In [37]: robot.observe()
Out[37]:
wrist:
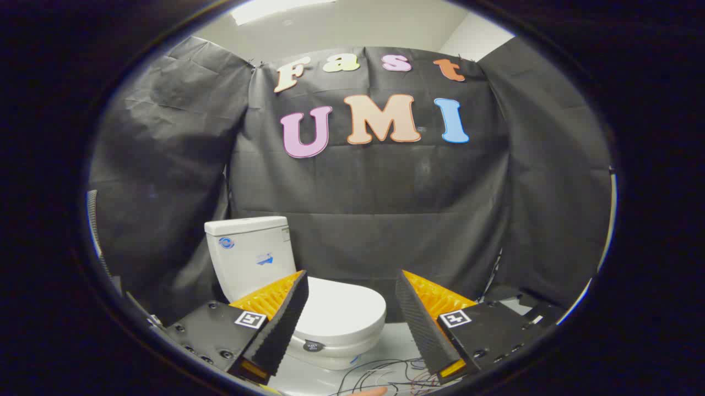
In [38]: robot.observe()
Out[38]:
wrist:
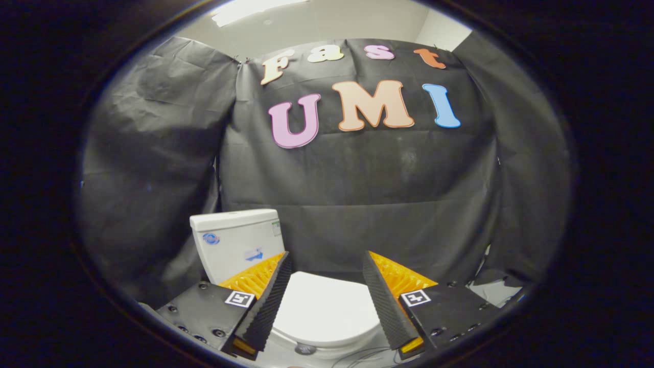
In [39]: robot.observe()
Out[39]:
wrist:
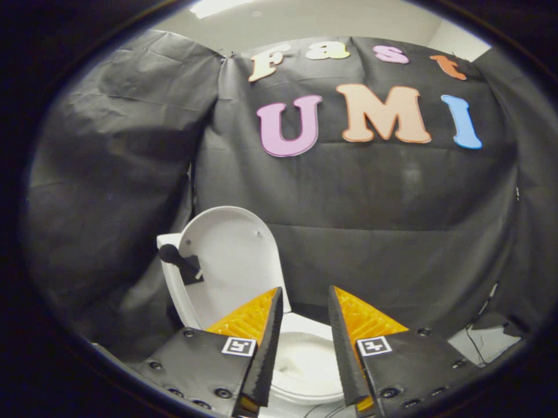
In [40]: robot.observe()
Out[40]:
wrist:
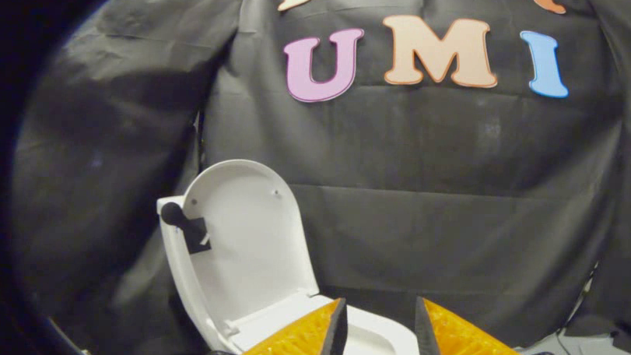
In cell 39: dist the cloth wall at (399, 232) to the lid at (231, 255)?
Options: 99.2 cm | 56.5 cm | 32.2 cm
56.5 cm
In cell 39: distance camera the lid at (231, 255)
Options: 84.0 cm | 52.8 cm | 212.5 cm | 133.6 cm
52.8 cm
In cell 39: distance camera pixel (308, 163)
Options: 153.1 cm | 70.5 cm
70.5 cm
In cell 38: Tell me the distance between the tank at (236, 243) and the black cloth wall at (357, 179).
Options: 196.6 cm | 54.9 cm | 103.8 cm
54.9 cm
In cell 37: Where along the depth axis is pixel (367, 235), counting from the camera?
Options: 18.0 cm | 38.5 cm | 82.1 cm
82.1 cm
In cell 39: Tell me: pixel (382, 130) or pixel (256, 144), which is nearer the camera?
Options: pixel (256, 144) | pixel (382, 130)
pixel (382, 130)
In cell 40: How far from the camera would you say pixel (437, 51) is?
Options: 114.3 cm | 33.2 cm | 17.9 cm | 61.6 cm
61.6 cm
